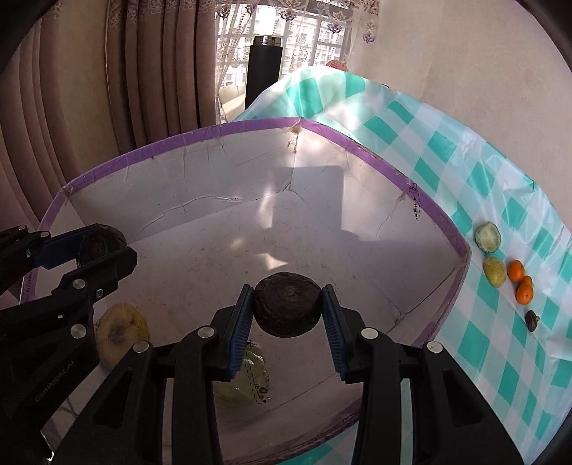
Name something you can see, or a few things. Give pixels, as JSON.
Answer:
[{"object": "teal checked tablecloth", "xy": [483, 161]}, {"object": "yellow fruit", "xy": [494, 272]}, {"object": "pale green fruit", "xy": [487, 236]}]

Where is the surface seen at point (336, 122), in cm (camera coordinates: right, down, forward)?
(7.6, -17.9, 30.3)

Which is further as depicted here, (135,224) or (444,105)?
(444,105)

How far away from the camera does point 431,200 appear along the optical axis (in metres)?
0.160

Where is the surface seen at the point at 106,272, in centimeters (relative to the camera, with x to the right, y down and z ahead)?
(-9.6, 1.9, 8.7)

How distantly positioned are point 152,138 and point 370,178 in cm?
72.1

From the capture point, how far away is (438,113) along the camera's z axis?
1.122 ft

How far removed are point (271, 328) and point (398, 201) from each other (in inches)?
6.48

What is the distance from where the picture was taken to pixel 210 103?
2.019 feet

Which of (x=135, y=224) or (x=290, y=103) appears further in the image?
(x=290, y=103)

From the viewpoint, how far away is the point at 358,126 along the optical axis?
0.317m

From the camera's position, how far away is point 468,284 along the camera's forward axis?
0.816ft

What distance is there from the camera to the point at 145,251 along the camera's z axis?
9.24 inches

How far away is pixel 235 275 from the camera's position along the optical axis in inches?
9.07

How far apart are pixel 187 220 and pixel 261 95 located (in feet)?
0.635

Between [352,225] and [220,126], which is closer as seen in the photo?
[220,126]

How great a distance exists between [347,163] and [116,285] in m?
0.240

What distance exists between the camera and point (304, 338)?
7.62 inches
